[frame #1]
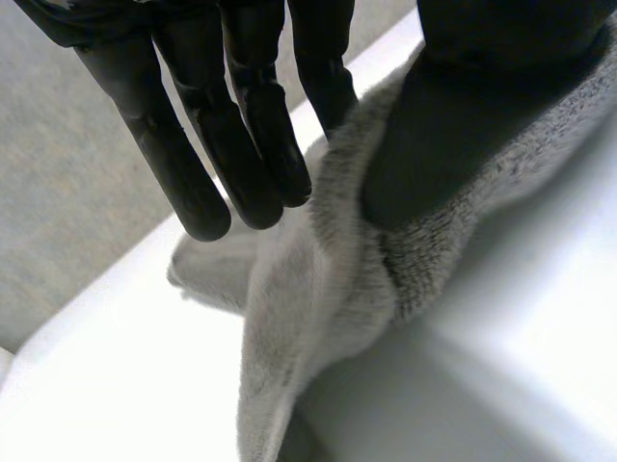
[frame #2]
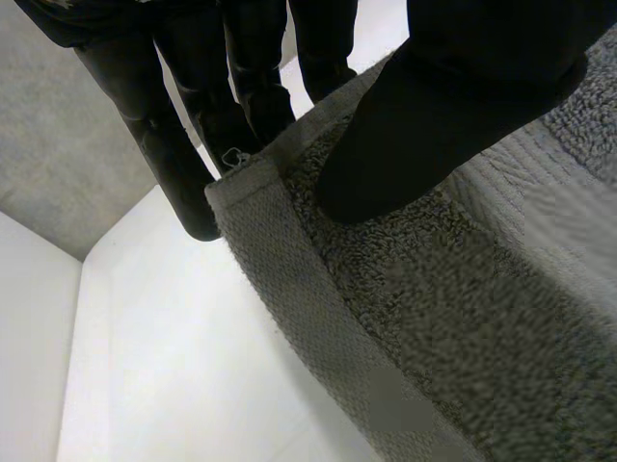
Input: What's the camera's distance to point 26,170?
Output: 58.0 centimeters
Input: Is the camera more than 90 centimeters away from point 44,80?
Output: no
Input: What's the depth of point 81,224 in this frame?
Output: 62.6 centimeters
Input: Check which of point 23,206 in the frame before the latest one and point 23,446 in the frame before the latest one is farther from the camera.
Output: point 23,206 in the frame before the latest one
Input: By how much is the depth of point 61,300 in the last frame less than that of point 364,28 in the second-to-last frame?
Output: 23.3 centimeters
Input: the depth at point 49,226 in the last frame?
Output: 61.2 centimeters
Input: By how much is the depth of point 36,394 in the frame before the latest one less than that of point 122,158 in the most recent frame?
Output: 15.8 centimeters
